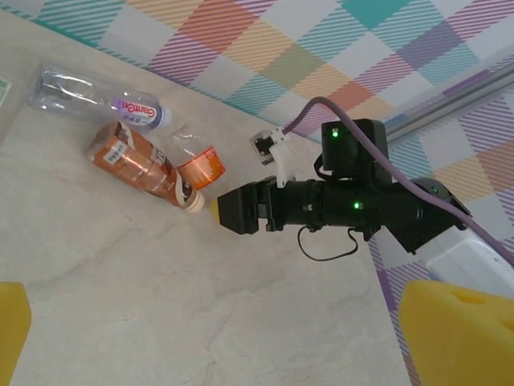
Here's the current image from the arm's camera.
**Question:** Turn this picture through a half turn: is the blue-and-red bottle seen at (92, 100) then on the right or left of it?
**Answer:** right

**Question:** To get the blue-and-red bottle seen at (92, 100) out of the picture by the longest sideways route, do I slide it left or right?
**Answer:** right

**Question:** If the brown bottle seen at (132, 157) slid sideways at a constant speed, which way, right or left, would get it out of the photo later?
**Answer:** right

